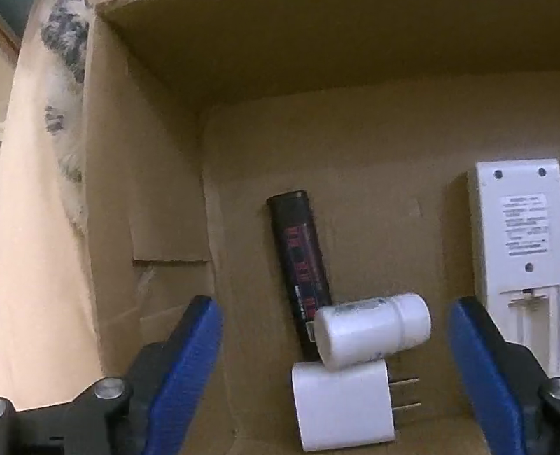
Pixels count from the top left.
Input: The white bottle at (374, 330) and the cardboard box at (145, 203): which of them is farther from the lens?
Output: the white bottle
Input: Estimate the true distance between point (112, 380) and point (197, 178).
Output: about 13.9 cm
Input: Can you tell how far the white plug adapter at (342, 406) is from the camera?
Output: about 17.6 cm
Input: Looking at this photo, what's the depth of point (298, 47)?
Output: about 16.4 cm
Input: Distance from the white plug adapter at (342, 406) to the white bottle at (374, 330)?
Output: about 3.7 cm
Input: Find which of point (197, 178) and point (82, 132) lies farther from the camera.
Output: point (197, 178)
